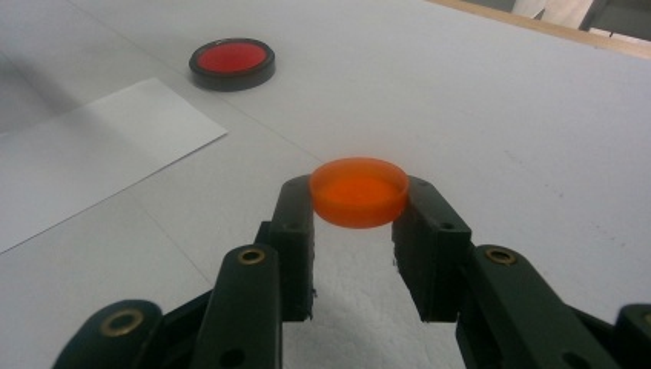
**Question:** Depth of point (584, 149) from the viewer? (Unit: cm) No need to be exact. Digits only.
**Answer:** 21

**Question:** Point (261, 128) to point (584, 149), how far? (Unit: cm) No need to be exact. Digits only.
**Answer:** 21

**Question:** Of point (356, 176) and point (261, 128), which sits deeper in the scene?
**Answer:** point (261, 128)

**Question:** I want to know how far point (430, 120) is from the camera. (Unit: cm) No need to be exact. Digits only.
**Answer:** 23

**Question:** Depth reading at point (137, 186)? (Unit: cm) No need to be exact. Digits only.
**Answer:** 19

**Question:** How long would a straight line from point (79, 20) to point (356, 176) be? (Unit: cm) No need to be exact. Digits only.
**Answer:** 40

**Question:** What's the z-distance of point (450, 197) from the camera? (Unit: cm) No need to be exact. Digits only.
**Answer:** 18

**Question:** dist point (137, 186) to point (450, 197)? (Unit: cm) No need to be exact. Digits only.
**Answer:** 17

